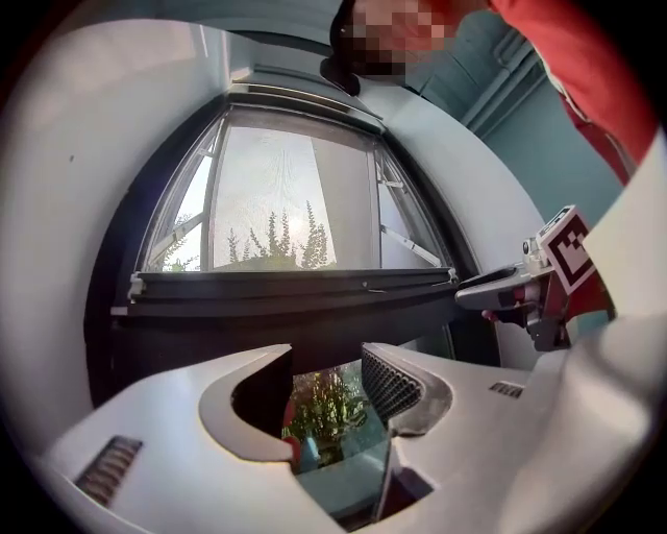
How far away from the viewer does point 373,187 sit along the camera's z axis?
678mm

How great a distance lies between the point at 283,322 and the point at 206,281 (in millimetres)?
108

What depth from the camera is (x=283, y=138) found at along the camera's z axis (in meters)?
0.538

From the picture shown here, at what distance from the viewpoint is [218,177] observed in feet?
1.445

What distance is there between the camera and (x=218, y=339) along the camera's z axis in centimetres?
15.0

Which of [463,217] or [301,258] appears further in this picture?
[301,258]

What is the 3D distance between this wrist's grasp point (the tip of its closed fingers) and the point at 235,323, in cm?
13.3

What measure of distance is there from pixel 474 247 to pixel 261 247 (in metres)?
0.696

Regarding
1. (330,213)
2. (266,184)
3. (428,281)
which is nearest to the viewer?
(428,281)

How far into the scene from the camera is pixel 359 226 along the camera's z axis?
69.7 centimetres

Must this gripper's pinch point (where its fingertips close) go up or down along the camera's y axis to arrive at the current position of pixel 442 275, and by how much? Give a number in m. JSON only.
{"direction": "up", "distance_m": 0.031}

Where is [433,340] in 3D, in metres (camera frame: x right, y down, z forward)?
(0.323, 0.239, 0.432)

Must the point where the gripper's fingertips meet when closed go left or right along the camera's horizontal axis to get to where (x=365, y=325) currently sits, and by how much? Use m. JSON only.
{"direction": "right", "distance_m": 0.041}

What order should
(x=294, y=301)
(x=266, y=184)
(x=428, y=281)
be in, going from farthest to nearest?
(x=266, y=184)
(x=428, y=281)
(x=294, y=301)

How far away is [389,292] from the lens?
254mm

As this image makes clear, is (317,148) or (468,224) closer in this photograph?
(468,224)

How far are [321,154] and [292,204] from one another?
27.9cm

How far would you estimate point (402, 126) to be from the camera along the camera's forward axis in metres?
0.560

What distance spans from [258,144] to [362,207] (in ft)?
1.689

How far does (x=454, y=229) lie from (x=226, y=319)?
23.40 inches

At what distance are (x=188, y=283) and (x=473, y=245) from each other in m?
0.649

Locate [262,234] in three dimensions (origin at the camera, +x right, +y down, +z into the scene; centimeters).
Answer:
(-25.0, -11.5, 52.9)

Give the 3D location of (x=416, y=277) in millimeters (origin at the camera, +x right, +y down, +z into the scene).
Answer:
(168, 23, 295)

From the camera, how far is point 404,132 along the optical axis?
559 millimetres

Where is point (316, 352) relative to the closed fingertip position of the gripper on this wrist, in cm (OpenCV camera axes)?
(-2.9, 5.7, 7.9)

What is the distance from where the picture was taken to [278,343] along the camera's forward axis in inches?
6.89

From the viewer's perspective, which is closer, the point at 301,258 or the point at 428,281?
the point at 428,281
